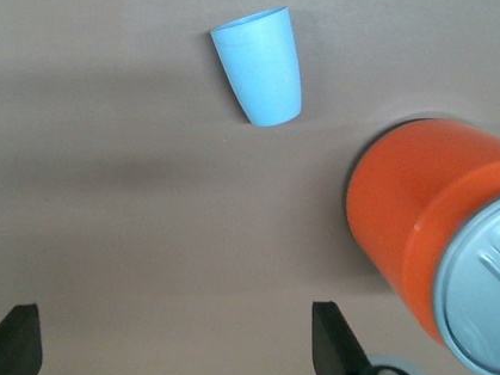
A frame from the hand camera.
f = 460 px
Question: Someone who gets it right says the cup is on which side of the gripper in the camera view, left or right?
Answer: right

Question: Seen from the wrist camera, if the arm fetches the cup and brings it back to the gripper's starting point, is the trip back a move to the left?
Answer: yes

